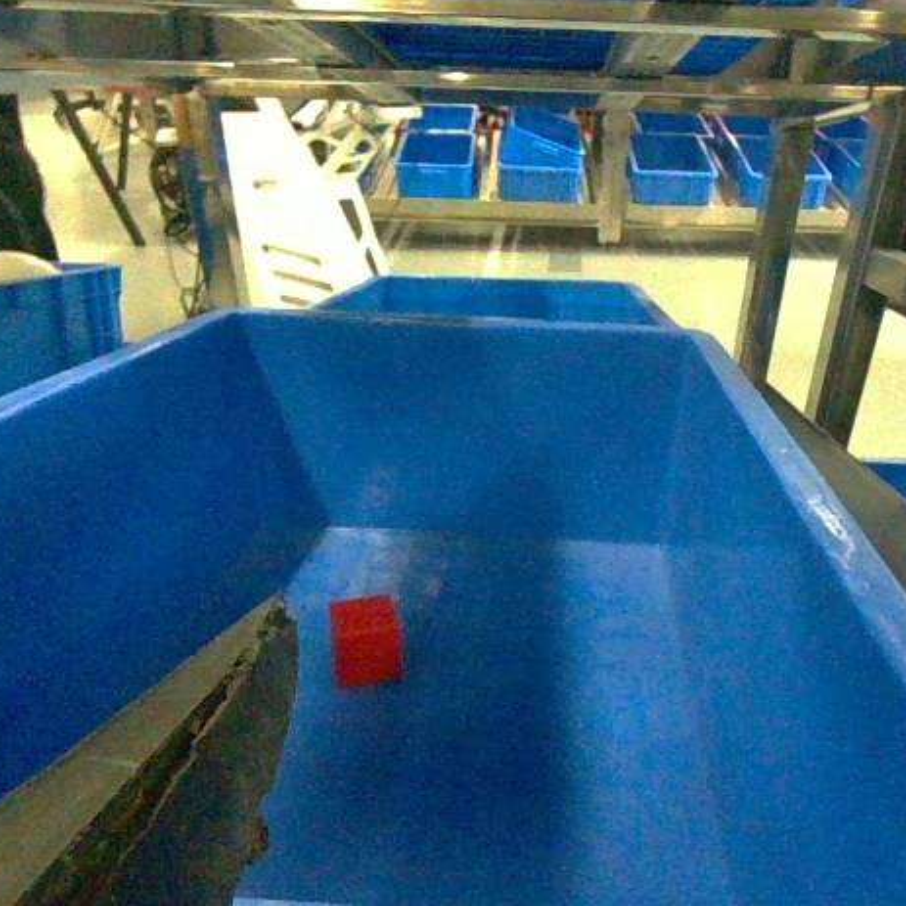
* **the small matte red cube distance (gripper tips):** 13.8 inches
